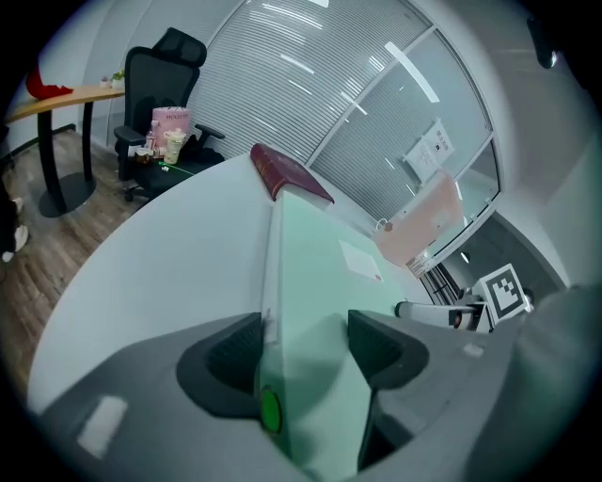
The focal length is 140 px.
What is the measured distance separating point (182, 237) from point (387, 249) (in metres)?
0.502

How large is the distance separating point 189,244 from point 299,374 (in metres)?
0.132

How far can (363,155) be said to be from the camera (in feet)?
2.841

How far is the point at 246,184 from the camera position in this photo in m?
0.237

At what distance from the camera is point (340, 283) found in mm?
116

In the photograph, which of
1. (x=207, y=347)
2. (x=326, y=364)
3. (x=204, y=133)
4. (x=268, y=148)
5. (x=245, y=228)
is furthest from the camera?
(x=204, y=133)

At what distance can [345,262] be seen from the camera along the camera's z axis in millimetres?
136

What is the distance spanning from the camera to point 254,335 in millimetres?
69

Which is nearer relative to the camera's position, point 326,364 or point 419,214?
point 326,364

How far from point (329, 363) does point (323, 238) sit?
0.342 ft

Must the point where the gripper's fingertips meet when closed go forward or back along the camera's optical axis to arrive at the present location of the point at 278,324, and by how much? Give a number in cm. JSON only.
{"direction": "back", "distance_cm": 3.5}

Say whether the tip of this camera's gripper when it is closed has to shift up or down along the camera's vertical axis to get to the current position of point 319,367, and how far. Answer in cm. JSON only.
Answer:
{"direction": "down", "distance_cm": 2.0}

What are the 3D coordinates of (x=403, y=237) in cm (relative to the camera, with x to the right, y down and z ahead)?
(31.7, -1.7, 39.3)

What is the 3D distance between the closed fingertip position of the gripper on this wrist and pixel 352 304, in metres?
0.034

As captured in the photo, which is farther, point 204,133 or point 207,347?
point 204,133

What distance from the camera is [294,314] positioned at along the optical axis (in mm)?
82

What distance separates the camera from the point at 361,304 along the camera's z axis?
115 mm

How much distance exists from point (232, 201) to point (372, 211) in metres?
1.221

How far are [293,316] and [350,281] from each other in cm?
6.6

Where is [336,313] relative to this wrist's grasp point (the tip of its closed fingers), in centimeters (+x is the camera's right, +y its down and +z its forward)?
(1.7, -0.1, -1.1)

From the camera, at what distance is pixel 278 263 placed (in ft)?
0.334

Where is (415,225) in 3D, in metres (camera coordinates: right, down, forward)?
(0.341, -0.053, 0.362)

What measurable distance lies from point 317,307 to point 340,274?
0.134ft

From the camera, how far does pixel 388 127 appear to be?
0.716 meters

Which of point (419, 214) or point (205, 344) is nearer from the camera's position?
point (205, 344)

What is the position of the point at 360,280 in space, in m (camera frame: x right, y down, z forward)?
(0.058, 0.037, 0.133)

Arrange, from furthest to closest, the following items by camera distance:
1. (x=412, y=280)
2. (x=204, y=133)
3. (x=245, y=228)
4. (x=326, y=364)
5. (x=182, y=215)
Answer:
(x=204, y=133), (x=412, y=280), (x=245, y=228), (x=182, y=215), (x=326, y=364)
